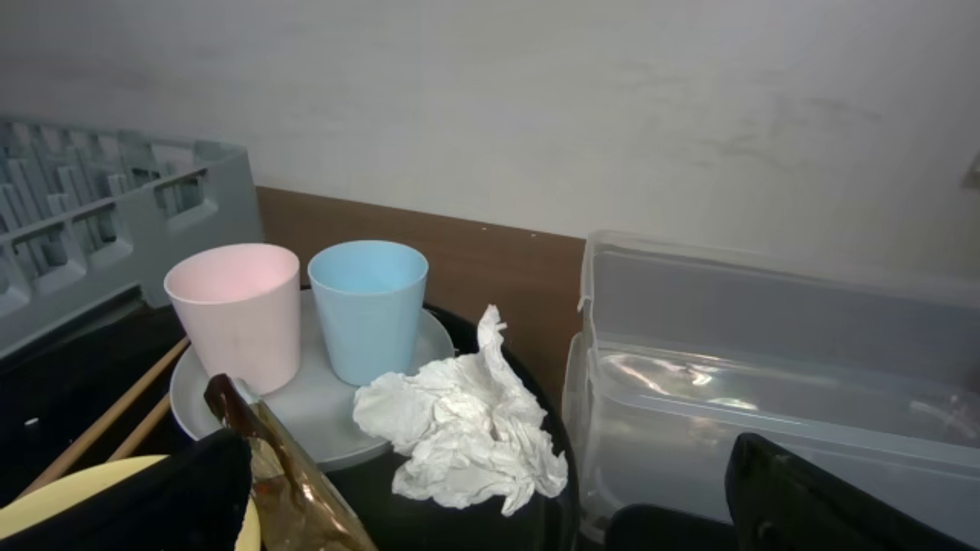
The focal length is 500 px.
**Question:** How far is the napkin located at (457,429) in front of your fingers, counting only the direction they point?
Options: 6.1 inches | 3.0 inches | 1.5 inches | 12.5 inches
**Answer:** 6.1 inches

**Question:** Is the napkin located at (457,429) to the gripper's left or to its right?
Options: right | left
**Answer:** left

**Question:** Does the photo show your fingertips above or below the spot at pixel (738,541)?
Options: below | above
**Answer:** above

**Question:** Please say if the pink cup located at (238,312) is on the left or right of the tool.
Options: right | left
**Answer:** left

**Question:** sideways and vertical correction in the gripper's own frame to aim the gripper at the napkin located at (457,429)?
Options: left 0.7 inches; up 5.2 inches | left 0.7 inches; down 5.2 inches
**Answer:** left 0.7 inches; down 5.2 inches

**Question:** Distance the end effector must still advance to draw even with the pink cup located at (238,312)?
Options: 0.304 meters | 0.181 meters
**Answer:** 0.181 meters

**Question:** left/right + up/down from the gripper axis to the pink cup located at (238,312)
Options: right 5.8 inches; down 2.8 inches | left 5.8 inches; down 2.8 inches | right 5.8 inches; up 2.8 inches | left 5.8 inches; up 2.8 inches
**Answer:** left 5.8 inches; down 2.8 inches

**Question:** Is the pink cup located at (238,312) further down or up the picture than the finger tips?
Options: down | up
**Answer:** up

